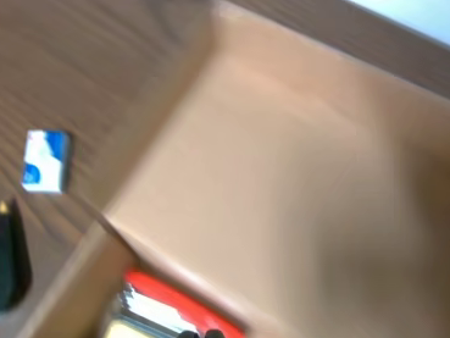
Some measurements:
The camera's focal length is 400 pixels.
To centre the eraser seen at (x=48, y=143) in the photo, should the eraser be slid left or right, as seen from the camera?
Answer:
right
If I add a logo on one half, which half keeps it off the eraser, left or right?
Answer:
right
